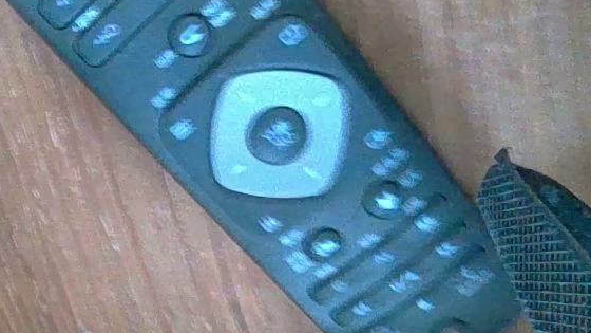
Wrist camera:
The distance from the camera to the point at 357,329 is 18.2 cm.
Out of the point at 232,313 and the point at 232,140, closest to the camera is the point at 232,140.
From the lens, the point at 394,219 is about 17.2 cm away.
Measured in 3D, the distance from the point at 153,136 to the point at 357,329 is 7.3 cm.
